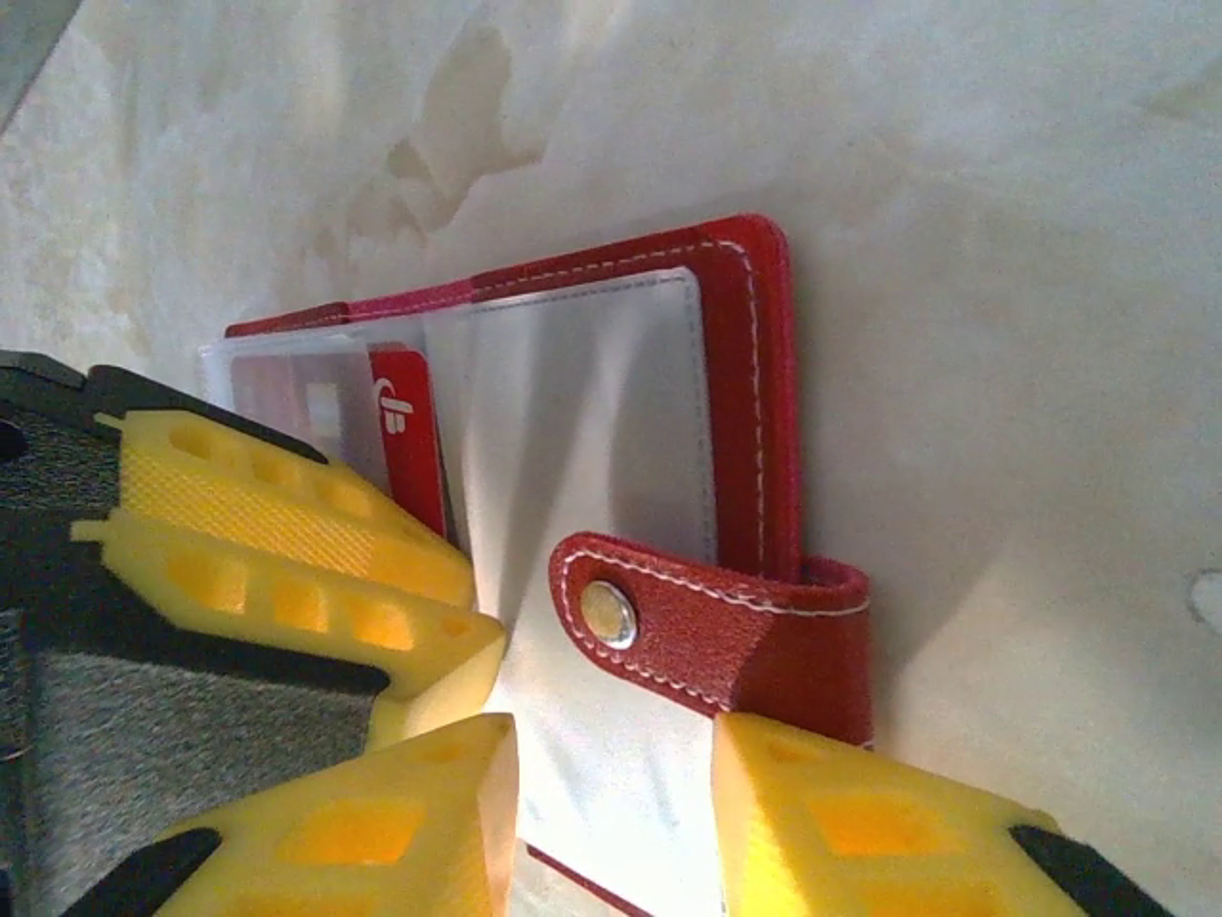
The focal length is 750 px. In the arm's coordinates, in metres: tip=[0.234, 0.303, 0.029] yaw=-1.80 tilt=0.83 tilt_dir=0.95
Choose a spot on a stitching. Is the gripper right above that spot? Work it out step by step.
Stitching: at (749, 602)
Spot straight below the gripper: (687, 711)
Error right in the picture ≈ 0.014 m
Error up in the picture ≈ 0.021 m
Picture right, in the arm's axes = (cos(yaw), sin(yaw)) = (cos(-1.80), sin(-1.80)) = (-0.227, -0.974)
Picture up, in the arm's axes = (-sin(yaw), cos(yaw)) = (0.974, -0.227)
Move = error right × picture right + error up × picture up = 0.014 × (-0.227, -0.974) + 0.021 × (0.974, -0.227) = (0.017, -0.018) m
Target = tip + move = (0.234, 0.303) + (0.017, -0.018) = (0.251, 0.285) m
Distance to move = √(0.017² + (-0.018)²) = 0.025 m
Lined up (within 0.02 m)? 0.025 ≥ 0.02, so no
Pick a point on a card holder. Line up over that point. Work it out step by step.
Card holder: at (617, 405)
Spot straight below the gripper: (687, 711)
Error right in the picture ≈ -0.013 m
Error up in the picture ≈ 0.041 m
Picture right, in the arm's axes = (cos(yaw), sin(yaw)) = (cos(-1.80), sin(-1.80)) = (-0.227, -0.974)
Picture up, in the arm's axes = (-sin(yaw), cos(yaw)) = (0.974, -0.227)
Move = error right × picture right + error up × picture up = -0.013 × (-0.227, -0.974) + 0.041 × (0.974, -0.227) = (0.043, 0.003) m
Target = tip + move = (0.234, 0.303) + (0.043, 0.003) = (0.277, 0.306) m
Distance to move = √(0.043² + 0.003²) = 0.043 m
Lined up to begin with (within 0.02 m)? 0.043 ≥ 0.02, so no
